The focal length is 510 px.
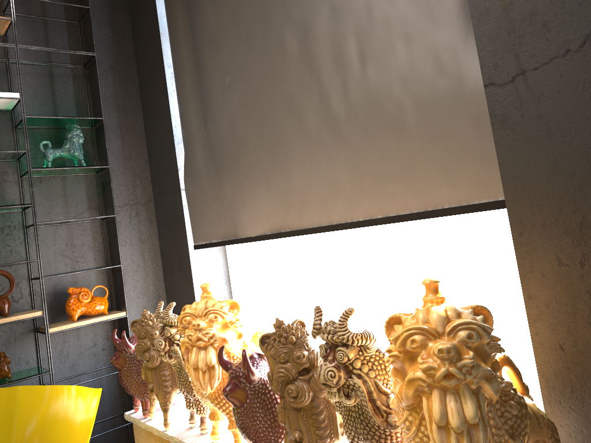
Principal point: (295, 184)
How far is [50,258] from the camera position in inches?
134

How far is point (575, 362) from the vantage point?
1328 millimetres

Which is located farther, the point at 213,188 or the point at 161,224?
the point at 161,224

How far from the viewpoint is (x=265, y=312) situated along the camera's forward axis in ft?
13.7

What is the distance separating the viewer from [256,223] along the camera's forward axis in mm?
2742

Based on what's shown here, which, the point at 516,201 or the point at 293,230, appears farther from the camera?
the point at 293,230

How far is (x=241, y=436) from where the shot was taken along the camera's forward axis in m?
1.92

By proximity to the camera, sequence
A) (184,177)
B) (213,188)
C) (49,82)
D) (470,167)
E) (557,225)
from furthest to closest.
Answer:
(49,82)
(184,177)
(213,188)
(470,167)
(557,225)

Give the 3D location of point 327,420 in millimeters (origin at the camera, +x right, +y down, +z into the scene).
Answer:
(97, 717, 1549)

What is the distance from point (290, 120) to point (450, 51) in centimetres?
91

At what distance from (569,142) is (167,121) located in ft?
8.88

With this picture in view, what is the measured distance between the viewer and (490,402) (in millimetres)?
1108

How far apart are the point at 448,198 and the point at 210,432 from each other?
1411 millimetres

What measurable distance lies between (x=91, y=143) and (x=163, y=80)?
0.73m

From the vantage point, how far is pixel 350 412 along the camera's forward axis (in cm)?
143

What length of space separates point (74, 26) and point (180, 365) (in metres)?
2.72

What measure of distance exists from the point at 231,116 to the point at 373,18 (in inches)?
42.4

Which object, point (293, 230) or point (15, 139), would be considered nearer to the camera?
point (293, 230)

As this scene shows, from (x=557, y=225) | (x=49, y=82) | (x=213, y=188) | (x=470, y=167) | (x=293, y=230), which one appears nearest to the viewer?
(x=557, y=225)

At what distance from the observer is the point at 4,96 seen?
314cm

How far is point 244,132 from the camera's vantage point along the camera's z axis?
277 centimetres

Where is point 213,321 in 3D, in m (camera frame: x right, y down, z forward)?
(-0.31, 0.51, 1.90)

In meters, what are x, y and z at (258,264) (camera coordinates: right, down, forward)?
(-0.31, 0.66, 4.21)
